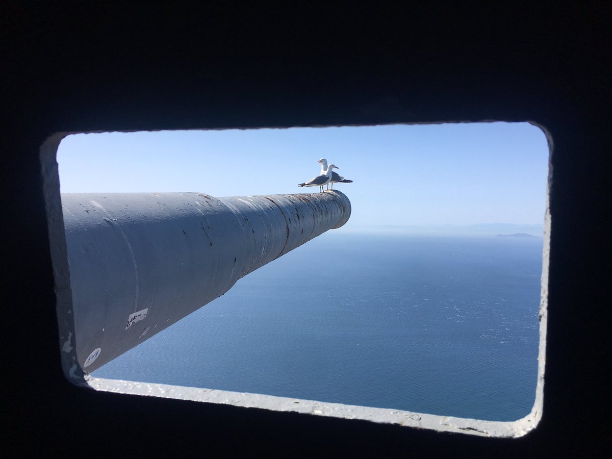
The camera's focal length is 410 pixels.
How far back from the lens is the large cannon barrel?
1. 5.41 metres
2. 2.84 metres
2.

